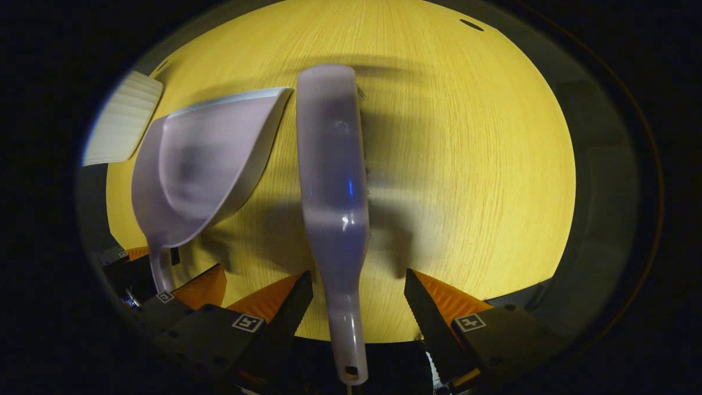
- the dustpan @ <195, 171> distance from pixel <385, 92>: 17.3 centimeters
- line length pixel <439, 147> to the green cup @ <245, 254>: No green cup visible
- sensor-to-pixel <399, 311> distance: 13.9 centimeters
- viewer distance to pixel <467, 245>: 13.1 centimeters
